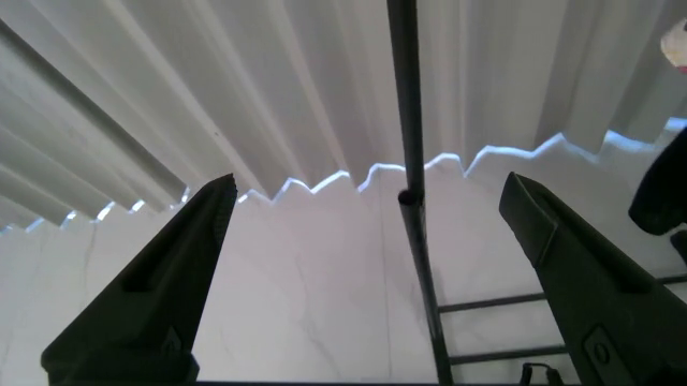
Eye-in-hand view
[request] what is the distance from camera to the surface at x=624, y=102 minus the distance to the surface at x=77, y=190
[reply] About -42.9 cm.
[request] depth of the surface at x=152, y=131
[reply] About 117.6 cm.
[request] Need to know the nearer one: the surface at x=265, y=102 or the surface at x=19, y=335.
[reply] The surface at x=265, y=102.
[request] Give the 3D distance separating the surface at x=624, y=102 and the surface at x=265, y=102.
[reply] About 109.2 cm.
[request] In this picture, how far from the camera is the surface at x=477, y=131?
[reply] About 118.5 cm.
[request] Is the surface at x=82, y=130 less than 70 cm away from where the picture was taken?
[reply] Nope.
